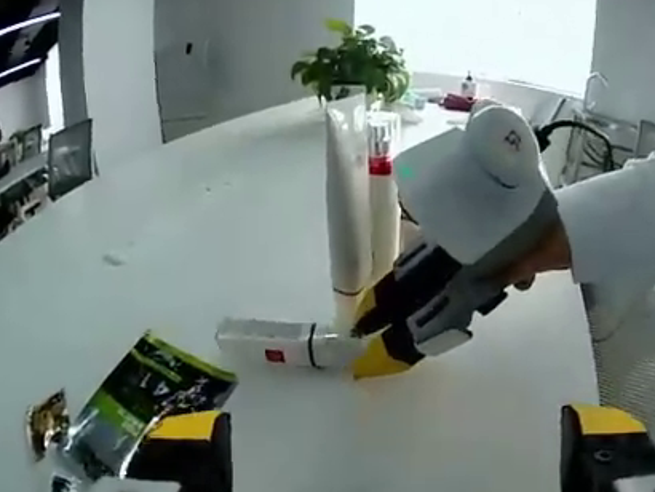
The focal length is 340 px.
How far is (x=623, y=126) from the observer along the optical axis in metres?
1.450

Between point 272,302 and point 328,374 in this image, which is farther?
point 272,302

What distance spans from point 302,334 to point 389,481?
12.5cm

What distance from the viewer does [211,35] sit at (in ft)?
8.906

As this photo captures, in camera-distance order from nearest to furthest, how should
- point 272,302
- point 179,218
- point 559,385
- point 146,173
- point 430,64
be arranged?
point 559,385, point 272,302, point 179,218, point 146,173, point 430,64

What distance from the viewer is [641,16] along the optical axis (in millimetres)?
1131

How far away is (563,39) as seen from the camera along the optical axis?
5.275 feet

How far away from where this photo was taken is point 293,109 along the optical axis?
56.24 inches

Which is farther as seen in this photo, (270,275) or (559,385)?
(270,275)

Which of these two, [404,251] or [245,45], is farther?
[245,45]

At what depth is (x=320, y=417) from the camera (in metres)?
0.219

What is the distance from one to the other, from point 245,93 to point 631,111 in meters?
3.229

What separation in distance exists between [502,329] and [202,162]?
2.522 ft

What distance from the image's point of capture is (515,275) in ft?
0.566

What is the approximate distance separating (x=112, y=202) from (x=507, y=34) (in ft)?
8.192

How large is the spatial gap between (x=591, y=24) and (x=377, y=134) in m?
2.561

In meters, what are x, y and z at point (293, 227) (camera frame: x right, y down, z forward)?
(-0.048, -0.025, 0.463)

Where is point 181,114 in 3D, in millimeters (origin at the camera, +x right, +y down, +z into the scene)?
(-1653, -1405, 3243)

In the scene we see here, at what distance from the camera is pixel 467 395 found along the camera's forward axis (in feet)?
0.717

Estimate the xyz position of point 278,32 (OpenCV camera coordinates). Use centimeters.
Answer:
(-51.2, -181.5, 247.9)

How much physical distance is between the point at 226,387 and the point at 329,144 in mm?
199

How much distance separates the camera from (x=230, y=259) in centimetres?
40.7

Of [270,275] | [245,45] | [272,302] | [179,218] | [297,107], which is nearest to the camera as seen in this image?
[272,302]
